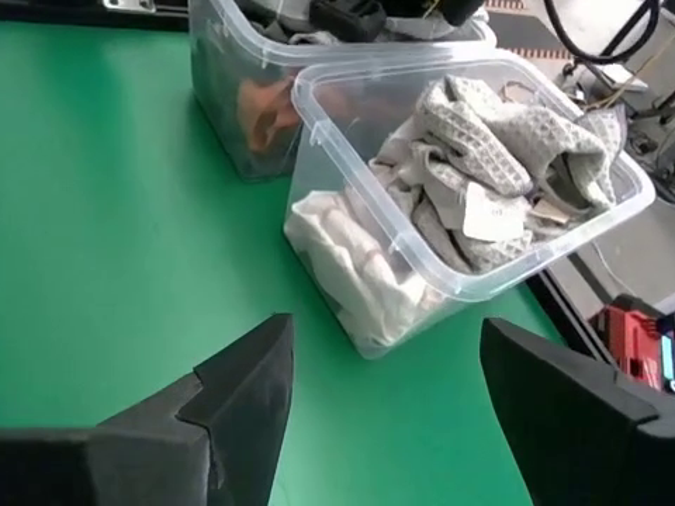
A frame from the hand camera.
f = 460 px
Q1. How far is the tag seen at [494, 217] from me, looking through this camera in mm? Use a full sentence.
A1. The tag seen at [494, 217] appears at a camera distance of 235 mm.

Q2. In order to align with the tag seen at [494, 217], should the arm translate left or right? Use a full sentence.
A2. The side of the gripper that the tag seen at [494, 217] is on is the right.

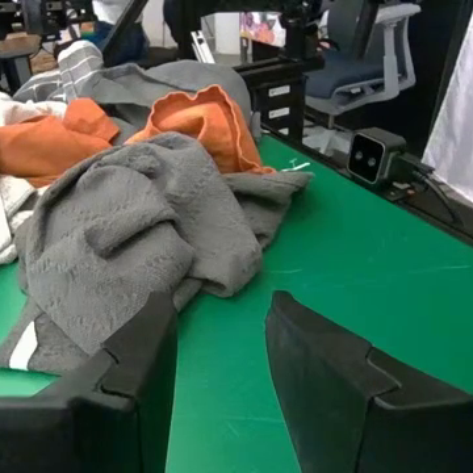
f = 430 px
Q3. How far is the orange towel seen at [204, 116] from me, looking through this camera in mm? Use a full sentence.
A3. The orange towel seen at [204, 116] appears at a camera distance of 432 mm.

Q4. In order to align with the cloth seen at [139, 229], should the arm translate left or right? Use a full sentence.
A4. The side of the gripper that the cloth seen at [139, 229] is on is the left.

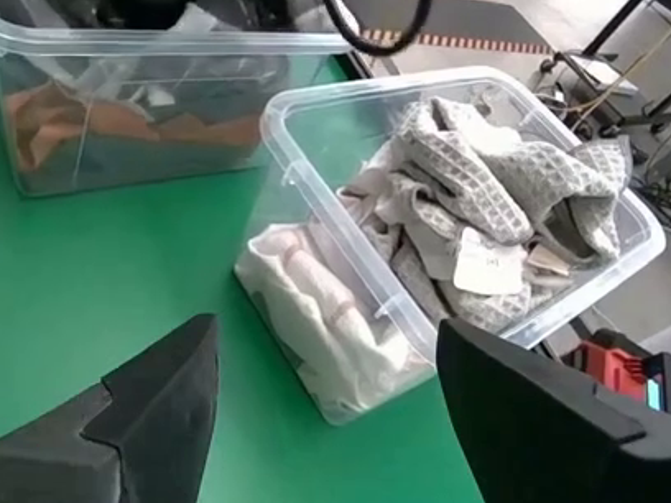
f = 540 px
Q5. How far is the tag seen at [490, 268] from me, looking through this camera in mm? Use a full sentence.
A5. The tag seen at [490, 268] appears at a camera distance of 234 mm.

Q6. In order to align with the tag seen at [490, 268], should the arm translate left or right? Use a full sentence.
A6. The side of the gripper that the tag seen at [490, 268] is on is the right.

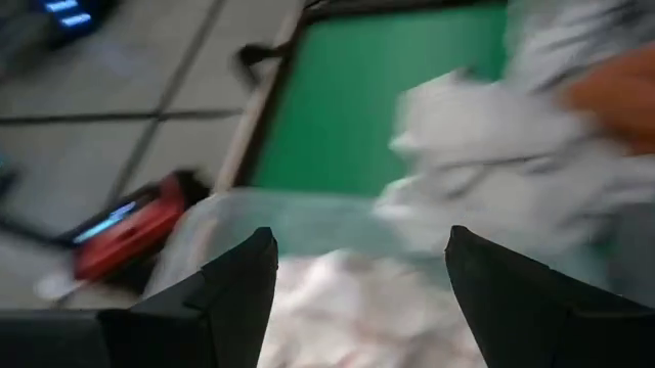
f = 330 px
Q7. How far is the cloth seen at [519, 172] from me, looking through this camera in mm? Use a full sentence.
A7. The cloth seen at [519, 172] appears at a camera distance of 307 mm.

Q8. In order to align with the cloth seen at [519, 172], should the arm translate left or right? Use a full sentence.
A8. The side of the gripper that the cloth seen at [519, 172] is on is the right.

